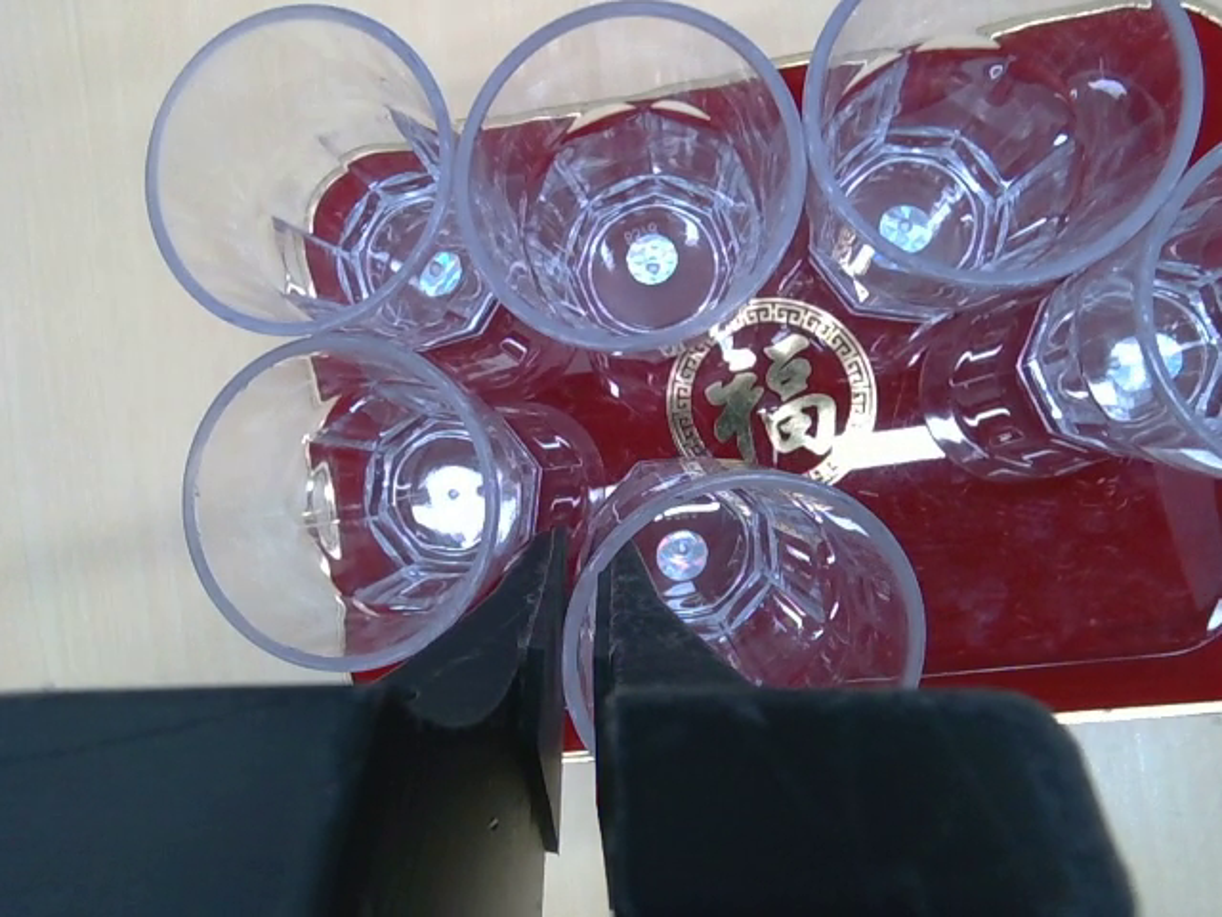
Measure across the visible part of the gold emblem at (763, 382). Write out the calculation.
Actual size ≈ 5.4 cm
Edges: (673, 365), (876, 404)
Size in the image = √((876 − 673)² + (404 − 365)²) = 207 px
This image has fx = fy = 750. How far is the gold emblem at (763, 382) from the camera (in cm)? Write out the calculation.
Distance from the camera = focal length × actual size ÷ size in the image = 750 × 5.4 ÷ 207 = 19.6 cm
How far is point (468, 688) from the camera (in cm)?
7.5
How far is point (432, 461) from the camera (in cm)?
20.6
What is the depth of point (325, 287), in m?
0.200
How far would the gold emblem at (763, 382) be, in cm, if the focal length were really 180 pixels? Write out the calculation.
Distance from the camera = focal length × actual size ÷ size in the image = 180 × 5.4 ÷ 207 = 4.7 cm
